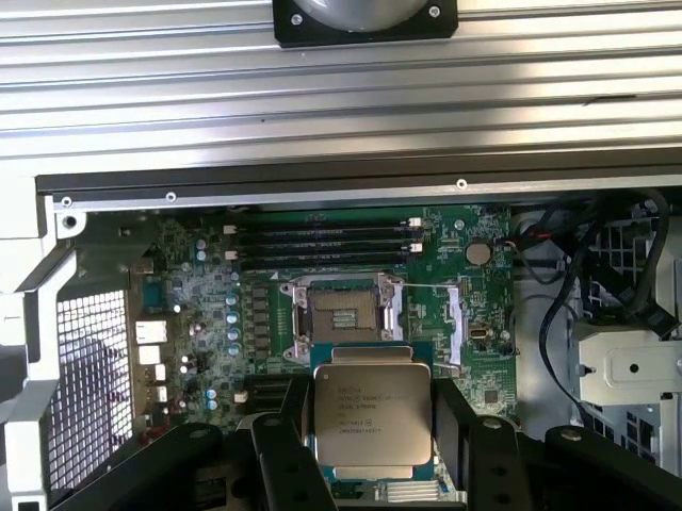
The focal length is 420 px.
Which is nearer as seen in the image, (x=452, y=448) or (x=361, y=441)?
(x=452, y=448)

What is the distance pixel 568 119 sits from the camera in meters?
0.370

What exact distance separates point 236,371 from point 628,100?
417 mm

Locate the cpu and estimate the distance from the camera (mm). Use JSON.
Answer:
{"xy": [370, 421], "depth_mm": 136}

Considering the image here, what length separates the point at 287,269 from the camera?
1.149 feet

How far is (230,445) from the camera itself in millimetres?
100

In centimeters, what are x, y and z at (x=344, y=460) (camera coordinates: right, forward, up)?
(0.1, 13.5, -6.5)

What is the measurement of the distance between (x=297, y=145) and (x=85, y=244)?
0.202 m

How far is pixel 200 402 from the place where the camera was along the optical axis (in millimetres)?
352

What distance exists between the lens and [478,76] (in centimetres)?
37.1

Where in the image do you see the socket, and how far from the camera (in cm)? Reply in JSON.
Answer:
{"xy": [343, 315], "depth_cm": 34.6}

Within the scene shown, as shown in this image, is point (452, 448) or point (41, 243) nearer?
point (452, 448)

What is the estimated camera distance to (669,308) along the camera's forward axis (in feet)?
0.894

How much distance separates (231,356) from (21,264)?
0.181m

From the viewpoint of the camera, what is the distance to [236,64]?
0.371m

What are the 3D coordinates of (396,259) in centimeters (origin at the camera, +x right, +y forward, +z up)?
(4.7, 34.8, 0.1)

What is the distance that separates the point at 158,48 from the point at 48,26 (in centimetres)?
10.0

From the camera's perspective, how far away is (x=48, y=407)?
0.207 m

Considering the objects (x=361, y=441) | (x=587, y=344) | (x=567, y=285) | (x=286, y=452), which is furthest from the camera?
(x=567, y=285)
